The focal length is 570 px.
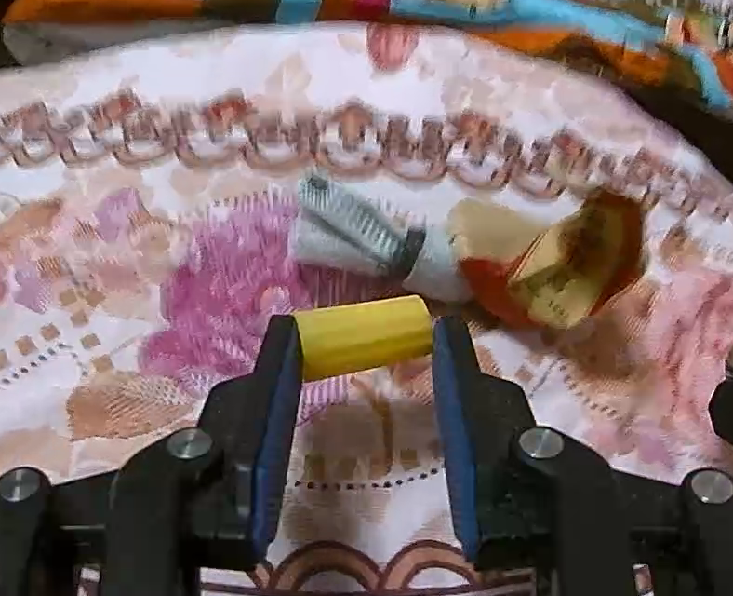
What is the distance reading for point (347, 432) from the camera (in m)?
0.140

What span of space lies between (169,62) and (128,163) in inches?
2.76

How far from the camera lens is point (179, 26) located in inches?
17.80

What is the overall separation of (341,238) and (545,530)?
0.106 meters

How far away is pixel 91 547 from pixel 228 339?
0.296 feet

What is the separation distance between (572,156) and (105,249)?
183 millimetres

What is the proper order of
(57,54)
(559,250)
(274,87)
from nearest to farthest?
(559,250), (274,87), (57,54)

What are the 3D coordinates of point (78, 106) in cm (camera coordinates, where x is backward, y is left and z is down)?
(-20.5, 12.0, -7.5)

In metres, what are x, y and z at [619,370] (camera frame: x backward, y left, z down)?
(-0.170, -0.080, 0.025)

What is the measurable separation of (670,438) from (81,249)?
19.2 centimetres

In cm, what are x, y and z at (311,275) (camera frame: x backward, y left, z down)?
(-17.1, 1.7, -0.7)

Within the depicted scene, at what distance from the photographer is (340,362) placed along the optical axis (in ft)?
0.384

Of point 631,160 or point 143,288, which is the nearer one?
point 143,288

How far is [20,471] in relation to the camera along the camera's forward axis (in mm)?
70

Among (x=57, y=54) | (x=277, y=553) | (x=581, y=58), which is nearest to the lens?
(x=277, y=553)

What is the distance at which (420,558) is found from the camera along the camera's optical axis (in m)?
0.125

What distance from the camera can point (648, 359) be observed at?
0.574 ft

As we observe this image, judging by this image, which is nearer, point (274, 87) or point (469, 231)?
point (469, 231)

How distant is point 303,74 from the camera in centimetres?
22.2

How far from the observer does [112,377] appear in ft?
0.452

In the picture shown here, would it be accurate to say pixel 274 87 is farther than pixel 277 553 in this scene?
Yes

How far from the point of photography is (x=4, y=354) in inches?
5.34

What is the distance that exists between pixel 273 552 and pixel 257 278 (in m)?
0.081
